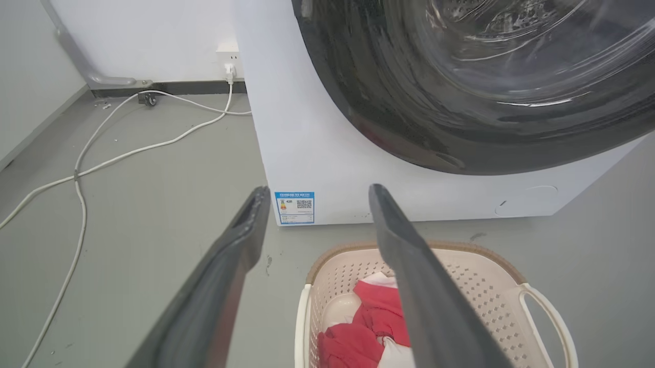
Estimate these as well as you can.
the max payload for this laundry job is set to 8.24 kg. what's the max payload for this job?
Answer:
the max payload is set to 8.24 kg.
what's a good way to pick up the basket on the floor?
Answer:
grab it by the loop handle on its side and keep it level so the clothes don't spill out.
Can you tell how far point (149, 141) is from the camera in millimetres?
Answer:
around 770 mm
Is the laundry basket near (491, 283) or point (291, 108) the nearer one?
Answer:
point (291, 108)
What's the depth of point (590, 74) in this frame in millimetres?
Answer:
around 268 mm
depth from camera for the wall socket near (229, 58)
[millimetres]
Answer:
around 868 mm
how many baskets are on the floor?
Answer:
just one
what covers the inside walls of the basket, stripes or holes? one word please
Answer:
holes
